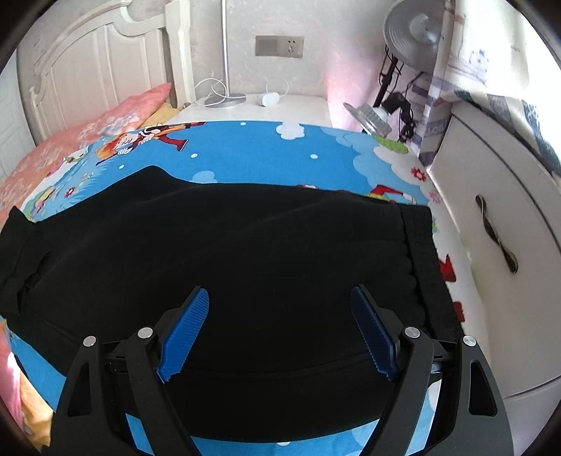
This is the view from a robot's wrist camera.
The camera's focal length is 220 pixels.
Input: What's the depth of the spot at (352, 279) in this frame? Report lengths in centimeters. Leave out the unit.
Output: 17.7
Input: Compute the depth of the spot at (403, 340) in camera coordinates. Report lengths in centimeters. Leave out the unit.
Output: 6.8
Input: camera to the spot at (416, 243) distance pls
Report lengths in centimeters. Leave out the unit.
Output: 18.3
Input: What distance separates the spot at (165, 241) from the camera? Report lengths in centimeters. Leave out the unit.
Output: 20.3
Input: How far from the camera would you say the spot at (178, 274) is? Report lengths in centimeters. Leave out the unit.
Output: 18.2
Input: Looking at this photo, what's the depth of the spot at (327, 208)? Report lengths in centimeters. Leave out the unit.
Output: 20.1
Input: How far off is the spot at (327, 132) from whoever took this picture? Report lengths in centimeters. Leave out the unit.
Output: 41.0
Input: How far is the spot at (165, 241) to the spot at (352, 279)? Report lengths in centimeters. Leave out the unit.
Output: 18.7
